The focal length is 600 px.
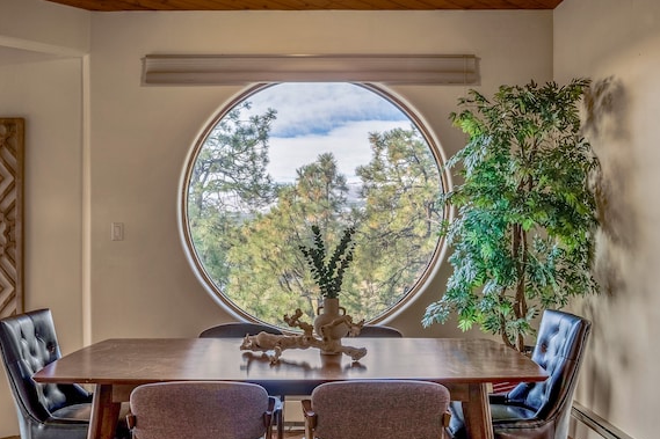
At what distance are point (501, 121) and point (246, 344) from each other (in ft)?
5.70

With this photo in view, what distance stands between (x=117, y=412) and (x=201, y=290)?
1623 mm

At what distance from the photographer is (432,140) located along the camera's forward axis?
3763 mm

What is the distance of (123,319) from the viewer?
11.8 feet

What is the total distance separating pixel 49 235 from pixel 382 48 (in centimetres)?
233

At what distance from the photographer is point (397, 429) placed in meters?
1.76

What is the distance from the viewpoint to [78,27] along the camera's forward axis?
3.57 metres

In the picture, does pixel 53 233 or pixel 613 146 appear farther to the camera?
pixel 53 233

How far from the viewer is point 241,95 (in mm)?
3736

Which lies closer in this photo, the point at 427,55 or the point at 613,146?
the point at 613,146

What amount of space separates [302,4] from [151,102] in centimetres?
110

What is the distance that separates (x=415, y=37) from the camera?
147 inches

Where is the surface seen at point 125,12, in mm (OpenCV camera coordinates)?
(-1250, -1271, 3645)

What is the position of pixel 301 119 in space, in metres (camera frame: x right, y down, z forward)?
(-0.19, -0.65, 3.88)

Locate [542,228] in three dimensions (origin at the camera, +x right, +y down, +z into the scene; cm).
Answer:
(129, 6, 368)

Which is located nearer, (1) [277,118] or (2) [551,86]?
(2) [551,86]

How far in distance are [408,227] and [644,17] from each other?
1.72 metres

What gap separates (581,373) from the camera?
135 inches

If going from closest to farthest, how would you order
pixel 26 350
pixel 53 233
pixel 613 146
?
pixel 26 350
pixel 613 146
pixel 53 233

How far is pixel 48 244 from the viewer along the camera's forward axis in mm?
3568

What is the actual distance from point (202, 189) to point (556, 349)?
2.33 meters

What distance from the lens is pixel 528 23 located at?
374cm

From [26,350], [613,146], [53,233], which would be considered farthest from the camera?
[53,233]
